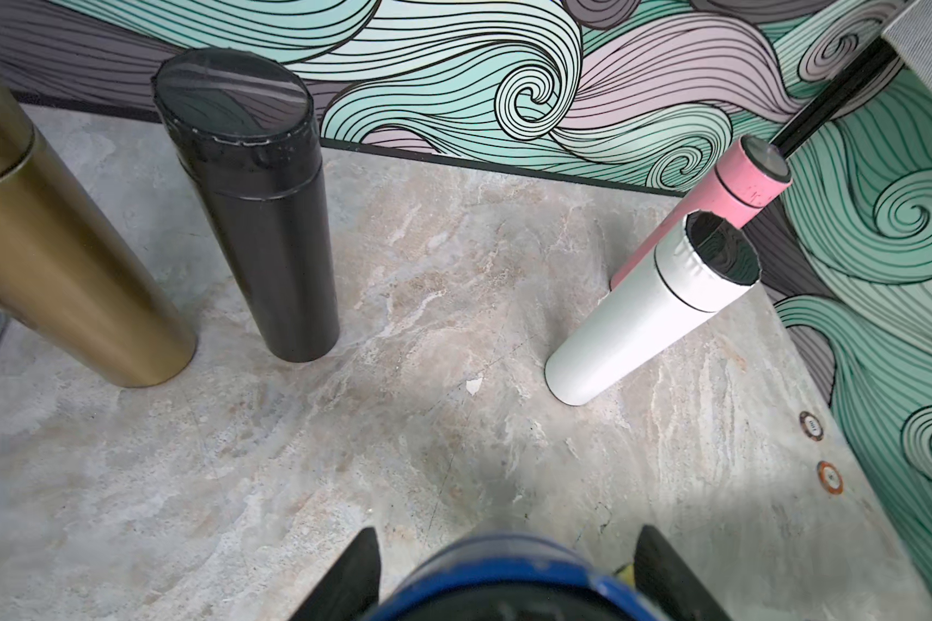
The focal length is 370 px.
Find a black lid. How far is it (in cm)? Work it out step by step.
Pixel: (237, 107)
Edges: (225, 49), (248, 196)
Apparent size = √((248 − 225)² + (196 − 49)²) = 149 px
True size ≈ 6.8 cm
Distance = focal length × true size ÷ apparent size = 370 × 6.8 ÷ 149 = 16.9 cm
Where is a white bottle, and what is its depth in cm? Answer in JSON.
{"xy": [698, 270], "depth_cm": 23.6}
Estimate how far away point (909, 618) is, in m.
0.448
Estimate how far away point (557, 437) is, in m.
0.396
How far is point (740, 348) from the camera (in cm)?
56.3
